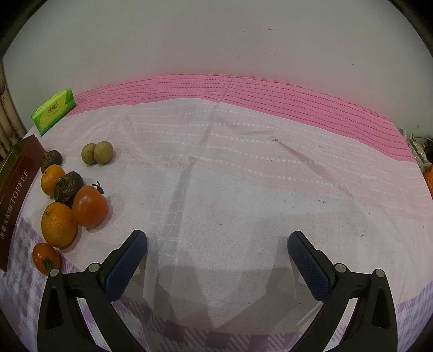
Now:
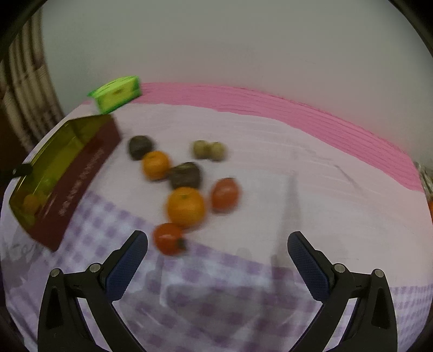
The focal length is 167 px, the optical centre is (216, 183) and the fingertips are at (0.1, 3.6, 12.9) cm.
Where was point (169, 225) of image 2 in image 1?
[41, 244]
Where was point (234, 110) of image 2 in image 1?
[150, 100]
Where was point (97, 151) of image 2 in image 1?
[23, 174]
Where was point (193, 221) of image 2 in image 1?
[57, 240]
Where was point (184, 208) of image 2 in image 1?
[48, 226]
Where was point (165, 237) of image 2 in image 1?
[38, 257]
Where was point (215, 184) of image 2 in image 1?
[75, 195]
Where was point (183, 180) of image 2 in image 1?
[60, 194]
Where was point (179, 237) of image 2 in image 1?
[45, 257]
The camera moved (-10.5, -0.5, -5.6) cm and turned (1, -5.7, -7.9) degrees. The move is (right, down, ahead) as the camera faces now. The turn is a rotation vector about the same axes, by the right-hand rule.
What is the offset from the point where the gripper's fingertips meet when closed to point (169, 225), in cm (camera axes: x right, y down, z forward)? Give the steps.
Same point in image 1: (41, 244)
Lens distortion: too large to triangulate
Depth ≈ 14.4 cm
Right of the camera ≈ -4.3 cm
Down from the camera ≈ 3.7 cm
Offset = (right, down, depth) - fingertips = (-4.3, 3.7, 14.4) - (0.1, 3.6, 12.9) = (-4.4, 0.1, 1.5) cm
Would closing now pinch that exact spot? maybe
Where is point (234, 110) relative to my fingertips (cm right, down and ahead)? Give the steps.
Same point in image 1: (150, 100)
Lens distortion: too large to triangulate
Depth ≈ 31.0 cm
Right of the camera ≈ 3.5 cm
Down from the camera ≈ -14.5 cm
Offset = (right, down, depth) - fingertips = (3.5, -14.5, 31.0) - (0.1, 3.6, 12.9) = (3.4, -18.1, 18.1) cm
Would closing now pinch that exact spot? no
